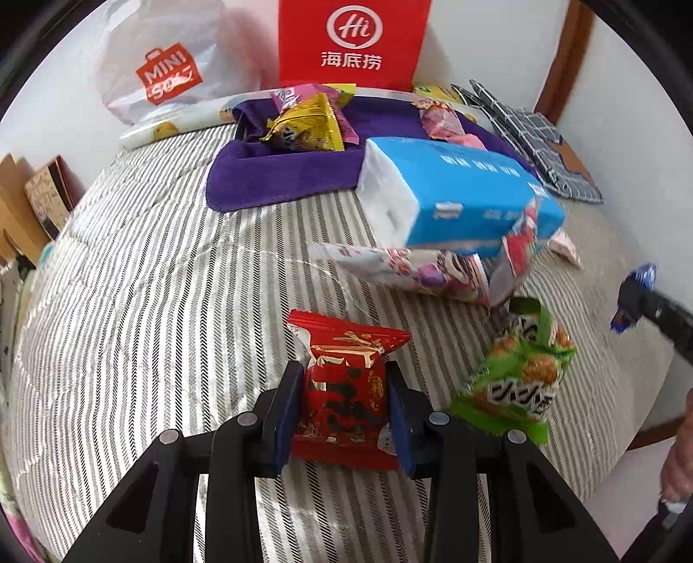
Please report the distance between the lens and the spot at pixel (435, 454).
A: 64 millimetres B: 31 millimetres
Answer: A
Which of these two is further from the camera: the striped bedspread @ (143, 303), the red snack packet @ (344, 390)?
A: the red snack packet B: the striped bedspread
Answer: B
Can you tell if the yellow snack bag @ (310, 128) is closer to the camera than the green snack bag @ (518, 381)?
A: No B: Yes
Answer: A
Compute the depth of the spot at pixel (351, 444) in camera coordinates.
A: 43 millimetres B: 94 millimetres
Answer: B
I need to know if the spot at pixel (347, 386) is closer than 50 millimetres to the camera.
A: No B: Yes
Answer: A
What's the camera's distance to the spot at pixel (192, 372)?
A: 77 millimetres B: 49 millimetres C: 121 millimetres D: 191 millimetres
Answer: C
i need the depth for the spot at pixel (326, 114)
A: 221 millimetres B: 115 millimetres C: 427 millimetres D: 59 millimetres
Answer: A
